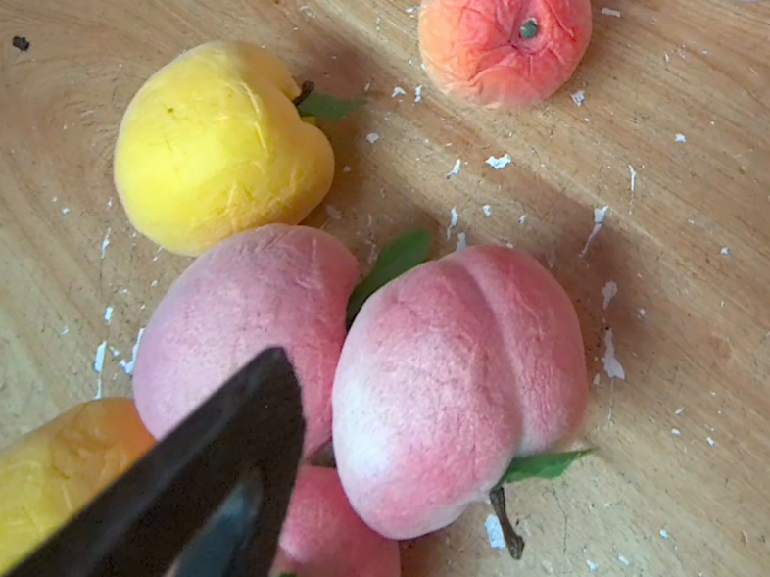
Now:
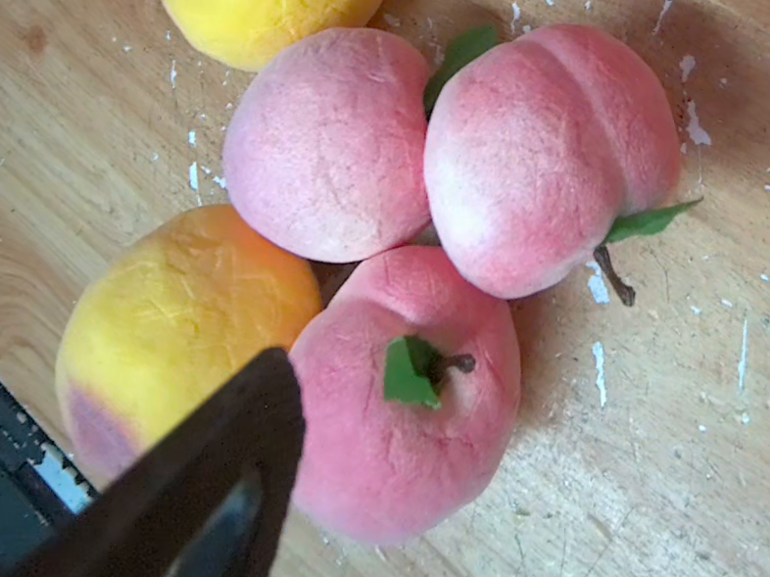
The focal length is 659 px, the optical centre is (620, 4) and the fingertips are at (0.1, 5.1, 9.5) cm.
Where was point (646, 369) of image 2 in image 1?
out of view
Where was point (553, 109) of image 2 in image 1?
[465, 338]
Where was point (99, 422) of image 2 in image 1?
out of view
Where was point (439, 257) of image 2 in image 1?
[332, 483]
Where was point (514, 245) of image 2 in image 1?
[408, 482]
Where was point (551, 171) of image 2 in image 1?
[453, 405]
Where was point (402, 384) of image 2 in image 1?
out of view
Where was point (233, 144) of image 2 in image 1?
[150, 338]
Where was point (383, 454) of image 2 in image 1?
out of view
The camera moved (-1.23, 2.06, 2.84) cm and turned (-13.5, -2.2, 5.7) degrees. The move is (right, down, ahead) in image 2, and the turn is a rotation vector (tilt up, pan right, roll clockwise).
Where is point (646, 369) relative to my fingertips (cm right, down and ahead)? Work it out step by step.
Match in image 1: out of view, so can't triangulate
Estimated depth ≈ 23.3 cm
Right of the camera ≈ 0.9 cm
Down from the camera ≈ 12.1 cm
From the fingertips = (right, down, depth) − fingertips = (0.9, 12.1, 23.3) − (0.1, 5.1, 9.5) = (0.8, 7.0, 13.8) cm
Is that point where the fingertips would close? no
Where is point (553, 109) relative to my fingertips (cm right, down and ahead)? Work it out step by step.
Match in image 1: (465, 338)
Lens distortion: small, but non-square pixels can throw off triangulation
Estimated depth ≈ 18.6 cm
Right of the camera ≈ -1.9 cm
Down from the camera ≈ 2.8 cm
From the fingertips = (right, down, depth) − fingertips = (-1.9, 2.8, 18.6) − (0.1, 5.1, 9.5) = (-2.0, -2.3, 9.1) cm
Is that point where the fingertips would close? no
